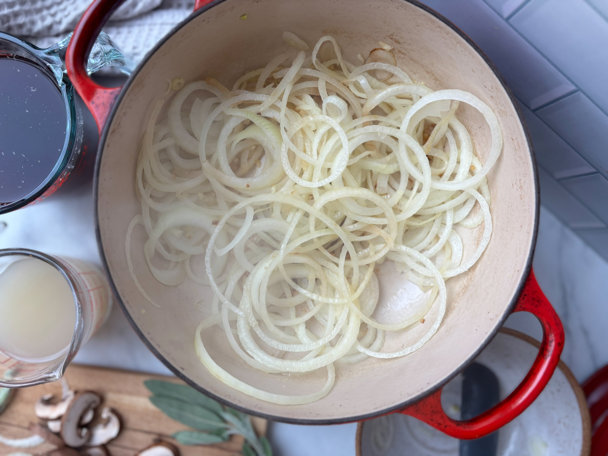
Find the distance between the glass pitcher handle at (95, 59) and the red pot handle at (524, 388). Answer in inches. around 13.6 inches
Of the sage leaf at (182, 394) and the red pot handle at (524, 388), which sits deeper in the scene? the sage leaf
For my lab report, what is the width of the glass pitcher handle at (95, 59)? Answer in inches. around 1.1 inches
